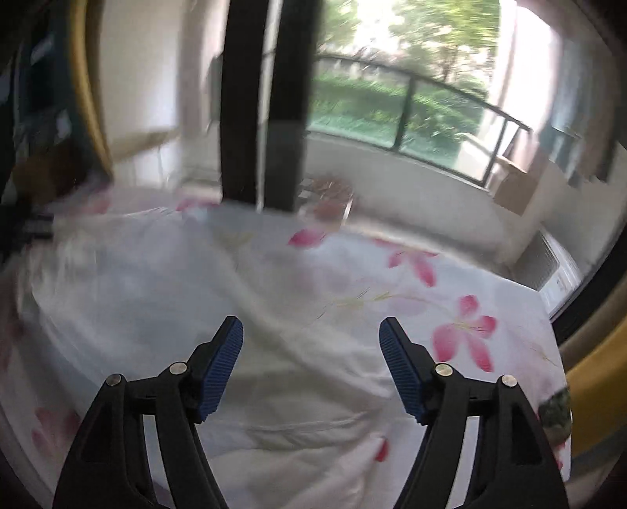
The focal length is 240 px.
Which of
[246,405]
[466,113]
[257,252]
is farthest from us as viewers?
[466,113]

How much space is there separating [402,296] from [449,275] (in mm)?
87

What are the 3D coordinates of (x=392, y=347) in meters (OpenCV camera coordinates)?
(0.036, 0.039, 0.099)

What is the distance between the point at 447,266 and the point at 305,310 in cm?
20.4

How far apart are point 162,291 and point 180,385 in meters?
0.19

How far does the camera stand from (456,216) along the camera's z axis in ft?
4.93

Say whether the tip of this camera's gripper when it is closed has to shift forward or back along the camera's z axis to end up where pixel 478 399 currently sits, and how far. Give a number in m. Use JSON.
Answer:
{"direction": "back", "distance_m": 0.069}

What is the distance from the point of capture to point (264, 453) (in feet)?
0.42

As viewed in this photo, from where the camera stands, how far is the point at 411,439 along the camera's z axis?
0.14 metres

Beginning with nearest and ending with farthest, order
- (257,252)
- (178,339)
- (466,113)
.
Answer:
(178,339), (257,252), (466,113)

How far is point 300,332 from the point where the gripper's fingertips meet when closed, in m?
0.09

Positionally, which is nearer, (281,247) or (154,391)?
(154,391)

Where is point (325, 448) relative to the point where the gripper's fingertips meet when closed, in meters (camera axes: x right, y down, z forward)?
(0.009, 0.098, 0.006)

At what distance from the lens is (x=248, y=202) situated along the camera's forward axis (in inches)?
15.30

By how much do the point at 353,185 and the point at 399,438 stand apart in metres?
1.62

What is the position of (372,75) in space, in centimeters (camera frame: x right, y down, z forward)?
(39.8, -119.5, 118.8)

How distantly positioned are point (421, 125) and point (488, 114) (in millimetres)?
539

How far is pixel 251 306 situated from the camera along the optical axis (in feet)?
0.74

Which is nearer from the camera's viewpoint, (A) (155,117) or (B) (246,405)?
(B) (246,405)

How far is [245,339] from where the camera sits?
19.8 centimetres

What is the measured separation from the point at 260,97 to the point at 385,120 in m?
1.44

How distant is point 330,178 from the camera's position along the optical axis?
153.5 cm

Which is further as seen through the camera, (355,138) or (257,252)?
(355,138)

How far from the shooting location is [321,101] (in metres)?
1.41

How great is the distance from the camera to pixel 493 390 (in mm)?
63

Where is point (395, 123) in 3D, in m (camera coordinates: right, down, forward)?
(0.573, -0.925, 1.368)

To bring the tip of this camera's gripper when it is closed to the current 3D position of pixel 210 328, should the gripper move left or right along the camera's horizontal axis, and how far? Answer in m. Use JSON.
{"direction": "left", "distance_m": 0.092}
